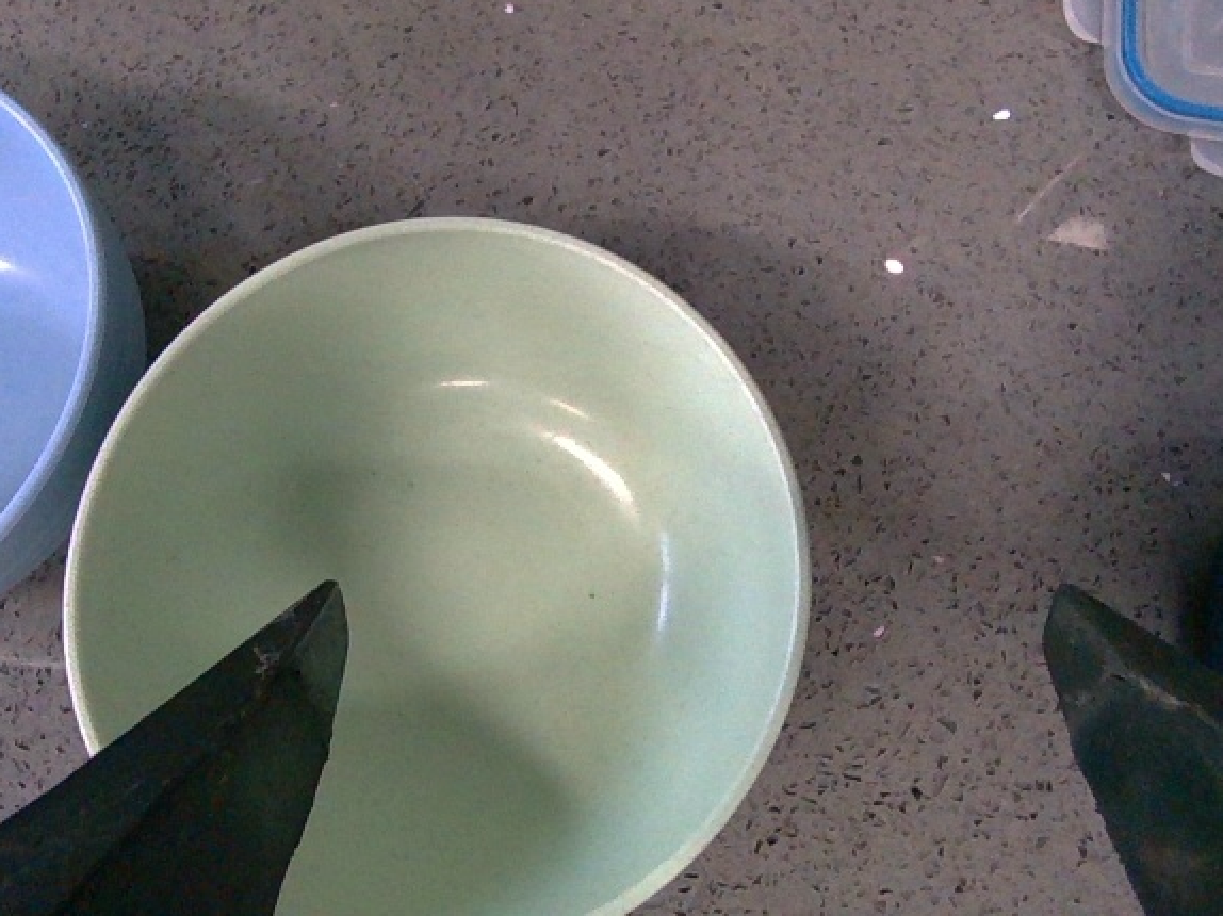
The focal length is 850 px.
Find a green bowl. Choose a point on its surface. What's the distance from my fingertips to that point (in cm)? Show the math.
Where the fingertips would meet: pixel (676, 605), depth ≈ 10.0 cm
Green bowl: pixel (469, 420), depth ≈ 20.7 cm
Ahead = object depth - fingertip depth = 20.7 - 10.0 = 10.7 cm
Right of the fingertips ≈ -4.2 cm
Down from the fingertips ≈ -2.1 cm
Total distance = √(ahead² + right² + down²) = √(10.7² + (-4.2)² + (-2.1)²) = 11.7 cm
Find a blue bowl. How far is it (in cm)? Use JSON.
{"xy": [35, 303], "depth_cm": 22.0}
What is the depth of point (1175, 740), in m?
0.080
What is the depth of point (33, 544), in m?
0.164
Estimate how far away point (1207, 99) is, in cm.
22.5
